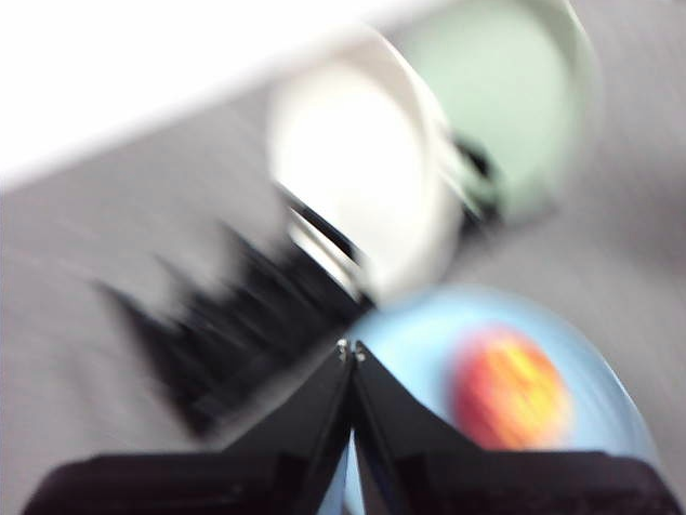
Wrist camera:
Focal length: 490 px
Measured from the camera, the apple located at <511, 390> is 33.3 cm away.
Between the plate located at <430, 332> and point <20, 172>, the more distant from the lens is point <20, 172>.
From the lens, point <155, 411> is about 38.4 cm away.
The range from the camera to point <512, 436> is 31.3 cm.
